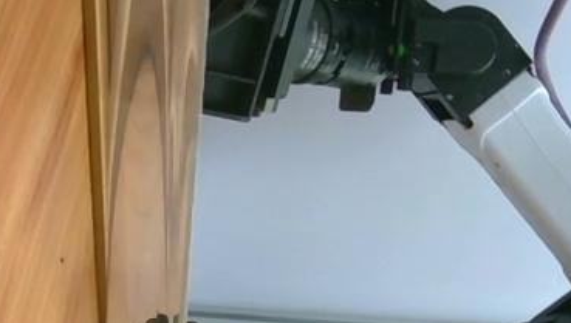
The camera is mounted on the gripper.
Of the two, the point at (5, 184) and the point at (201, 226), which one is farther back?
(a) the point at (5, 184) (b) the point at (201, 226)
-> b
Compared with the point at (390, 146), is the point at (280, 305) farther from the camera?
(a) No (b) Yes
-> b
In terms of distance to the camera, which is greater: the point at (531, 73) or the point at (47, 210)?
(a) the point at (47, 210) (b) the point at (531, 73)
-> b
What's the distance from my viewpoint to the point at (449, 146)?
(a) 1514 millimetres (b) 703 millimetres
-> b
Next, the distance between the point at (449, 146) and the point at (47, 210).
(a) 247 millimetres (b) 491 millimetres
-> b
